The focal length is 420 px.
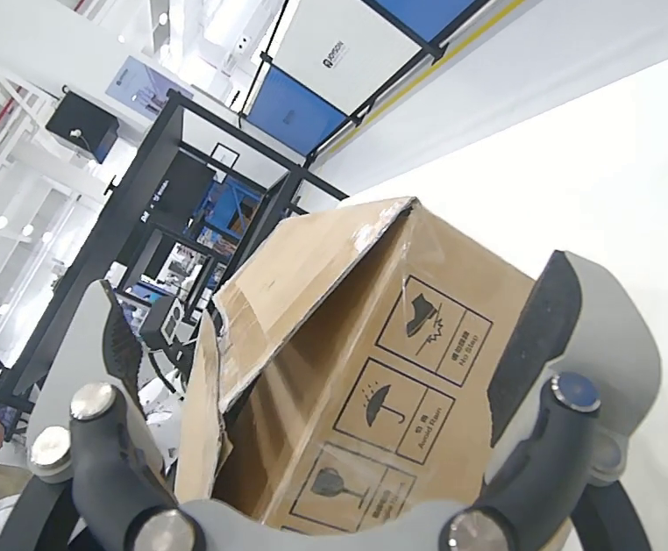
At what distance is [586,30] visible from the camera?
1.487 m

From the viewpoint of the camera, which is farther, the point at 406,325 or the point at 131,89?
the point at 131,89

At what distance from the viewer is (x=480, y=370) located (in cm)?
18.5

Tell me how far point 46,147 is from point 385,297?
239.09 inches

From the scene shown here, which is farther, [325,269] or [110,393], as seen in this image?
[325,269]

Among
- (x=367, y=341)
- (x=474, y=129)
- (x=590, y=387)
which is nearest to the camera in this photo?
(x=590, y=387)

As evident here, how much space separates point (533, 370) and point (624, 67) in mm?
1585

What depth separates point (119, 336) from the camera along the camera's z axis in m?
0.105

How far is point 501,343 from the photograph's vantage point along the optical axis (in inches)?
7.36

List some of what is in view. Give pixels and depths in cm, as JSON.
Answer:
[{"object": "box", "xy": [357, 368], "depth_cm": 17.1}]

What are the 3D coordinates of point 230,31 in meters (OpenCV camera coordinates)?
(-1.378, -3.145, 5.272)

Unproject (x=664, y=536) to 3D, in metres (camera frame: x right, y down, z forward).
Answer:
(0.147, 0.117, 0.186)

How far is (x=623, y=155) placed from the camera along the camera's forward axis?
0.950 feet

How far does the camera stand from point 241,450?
21.7cm

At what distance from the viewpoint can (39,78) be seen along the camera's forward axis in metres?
3.507

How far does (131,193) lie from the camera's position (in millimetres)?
1030

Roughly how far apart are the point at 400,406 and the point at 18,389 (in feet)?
3.432

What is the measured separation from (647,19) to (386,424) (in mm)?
1689
